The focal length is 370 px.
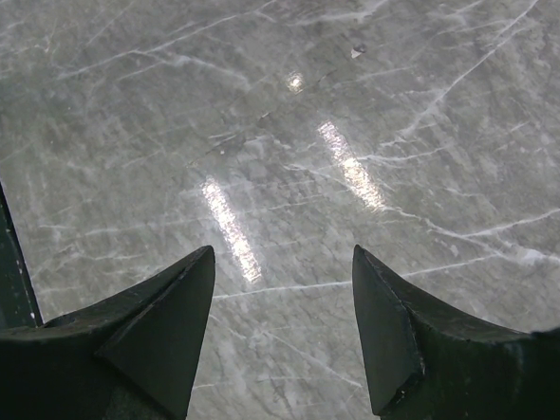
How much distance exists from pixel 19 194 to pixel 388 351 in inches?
18.97

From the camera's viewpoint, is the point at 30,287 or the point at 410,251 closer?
the point at 410,251

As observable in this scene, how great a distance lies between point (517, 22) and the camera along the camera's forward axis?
31.6 centimetres

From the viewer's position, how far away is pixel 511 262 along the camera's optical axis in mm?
284

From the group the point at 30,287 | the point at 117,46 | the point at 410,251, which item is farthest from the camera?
the point at 117,46

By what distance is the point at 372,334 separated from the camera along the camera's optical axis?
107 mm

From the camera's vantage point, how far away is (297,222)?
338 millimetres

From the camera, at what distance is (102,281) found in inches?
15.16

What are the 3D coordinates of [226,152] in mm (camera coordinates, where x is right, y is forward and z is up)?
(-53, 372, 57)

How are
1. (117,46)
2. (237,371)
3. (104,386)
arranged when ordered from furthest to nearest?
(117,46)
(237,371)
(104,386)

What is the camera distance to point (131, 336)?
0.076 metres

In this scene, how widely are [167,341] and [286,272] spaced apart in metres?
0.239

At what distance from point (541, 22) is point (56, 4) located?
0.545m

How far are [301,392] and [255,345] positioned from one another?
0.178 ft

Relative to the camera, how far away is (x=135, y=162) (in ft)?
1.314

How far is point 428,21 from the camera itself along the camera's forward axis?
339mm

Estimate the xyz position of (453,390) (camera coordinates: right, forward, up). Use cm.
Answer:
(2.7, 5.6, -2.8)

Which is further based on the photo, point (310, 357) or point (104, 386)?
point (310, 357)

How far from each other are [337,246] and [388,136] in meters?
0.108

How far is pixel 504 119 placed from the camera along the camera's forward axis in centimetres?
30.4

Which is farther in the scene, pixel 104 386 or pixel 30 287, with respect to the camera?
pixel 30 287

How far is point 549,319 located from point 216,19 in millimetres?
419

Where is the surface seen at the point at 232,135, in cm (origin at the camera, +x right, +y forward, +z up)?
(-4.7, 37.4, 7.4)
